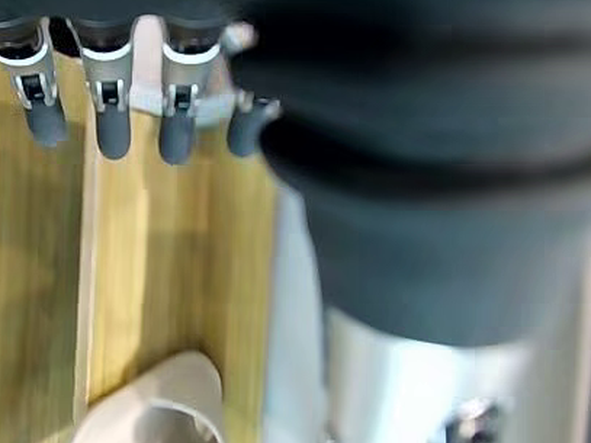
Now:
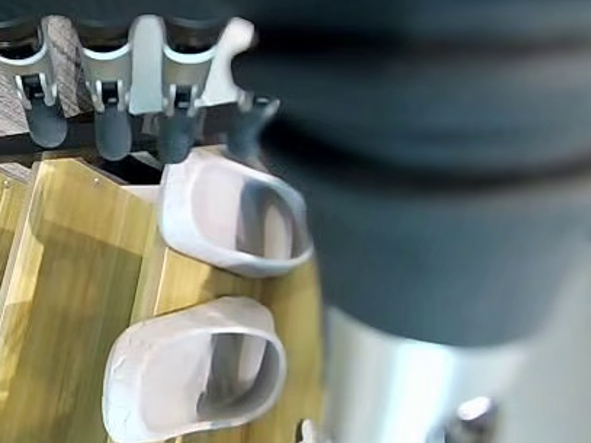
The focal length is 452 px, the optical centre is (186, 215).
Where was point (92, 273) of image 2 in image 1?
[53, 155]
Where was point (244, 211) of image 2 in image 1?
hidden
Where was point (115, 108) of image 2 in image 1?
on the gripper
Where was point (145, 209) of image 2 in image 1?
hidden
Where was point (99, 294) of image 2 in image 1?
[64, 174]
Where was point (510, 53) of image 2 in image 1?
on the gripper
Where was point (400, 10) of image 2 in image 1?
on the gripper
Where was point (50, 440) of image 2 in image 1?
[42, 307]
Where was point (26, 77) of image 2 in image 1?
on the gripper
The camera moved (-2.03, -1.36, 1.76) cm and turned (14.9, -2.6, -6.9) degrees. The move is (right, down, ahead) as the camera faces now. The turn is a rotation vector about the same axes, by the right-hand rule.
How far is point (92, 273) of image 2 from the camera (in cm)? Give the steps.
Same point in image 1: (53, 155)
Lens distortion: small
Without the rotation = (53, 155) rotated by (-14.9, 2.6, 6.9) degrees = (77, 259)
Shift in x = 77 - 92 = -15 px
Pixels from centre = 77 - 186 = -109 px
Depth = (focal length * move right - pixels from centre * move ahead) / shift = (452 * (-2.03) - (-109) * 1.76) / (-15) = (-917.56 - (-191.84)) / (-15) = -725.72 / (-15) = 48.4 cm
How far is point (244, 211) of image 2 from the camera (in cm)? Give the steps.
Same point in image 1: hidden, so can't triangulate
Estimated depth ≈ 40.0 cm
